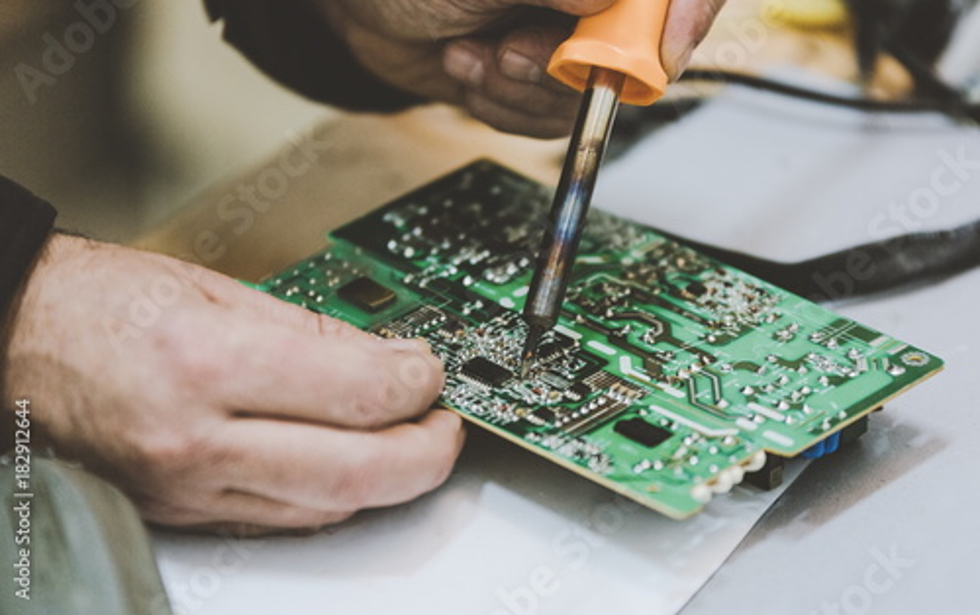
**Question:** Let me know the depth of the black integrated circuit chip located at x=641, y=431.
A) 20.0 inches
B) 42.2 inches
**Answer:** A

**Question:** Please, the length of the black integrated circuit chip located at x=641, y=431?
**Answer:** 0.6 inches

